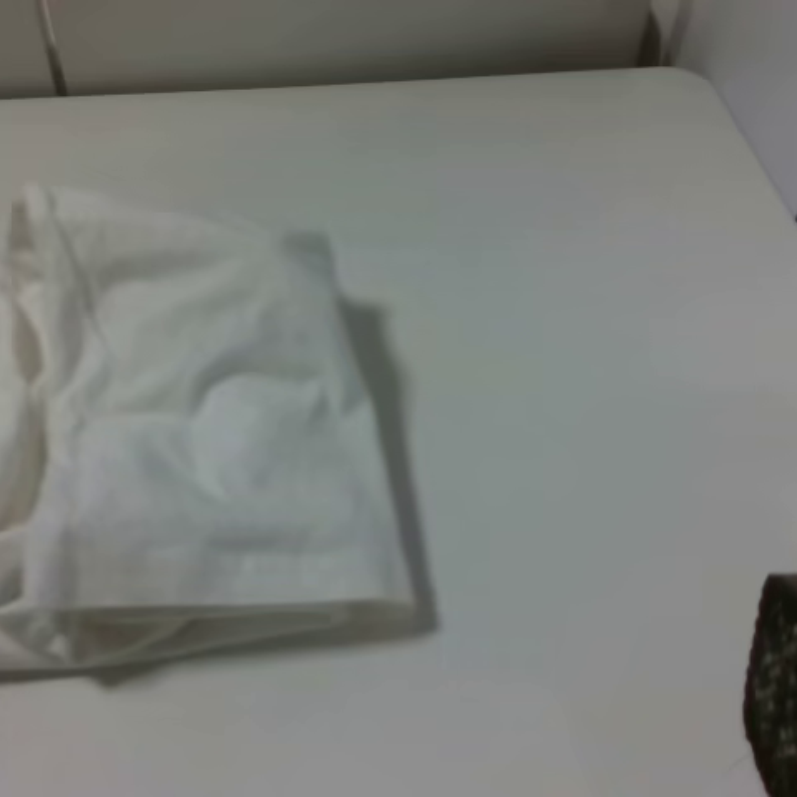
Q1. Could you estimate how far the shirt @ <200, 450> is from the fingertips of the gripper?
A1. 32.1 cm

